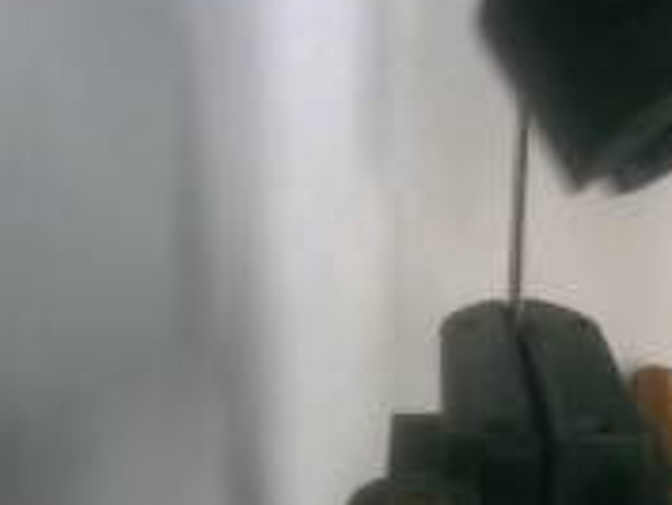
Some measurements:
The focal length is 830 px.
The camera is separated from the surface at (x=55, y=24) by 12.0cm.
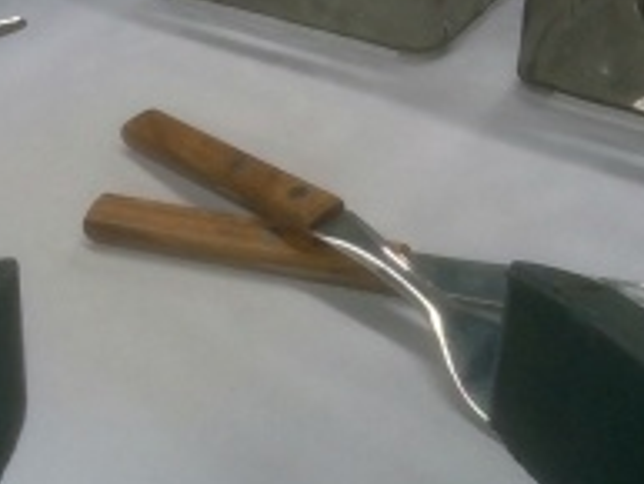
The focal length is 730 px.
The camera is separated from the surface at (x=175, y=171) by 24.3cm.
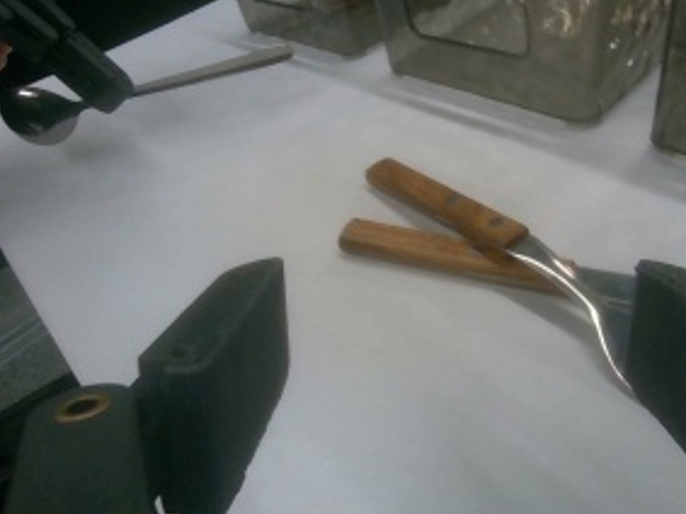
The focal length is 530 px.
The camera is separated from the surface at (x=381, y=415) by 17.3cm.
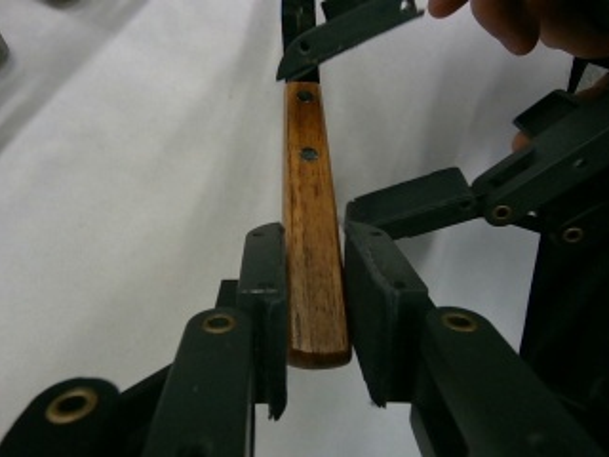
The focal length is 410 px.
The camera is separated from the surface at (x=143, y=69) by 18.0cm.
